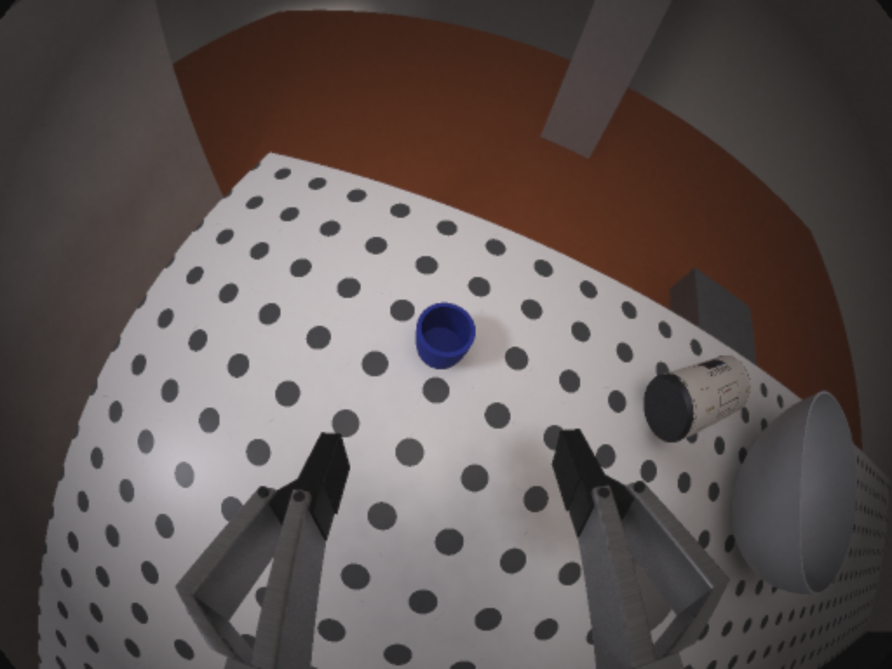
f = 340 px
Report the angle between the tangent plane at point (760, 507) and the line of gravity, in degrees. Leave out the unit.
14
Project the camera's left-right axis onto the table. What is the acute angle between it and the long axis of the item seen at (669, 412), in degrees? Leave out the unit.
11
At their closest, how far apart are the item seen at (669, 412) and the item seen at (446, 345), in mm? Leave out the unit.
178
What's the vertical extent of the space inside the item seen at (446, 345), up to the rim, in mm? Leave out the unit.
34
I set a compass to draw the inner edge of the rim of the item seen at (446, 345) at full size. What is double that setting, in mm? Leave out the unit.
39
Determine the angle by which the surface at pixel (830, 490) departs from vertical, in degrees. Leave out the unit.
11
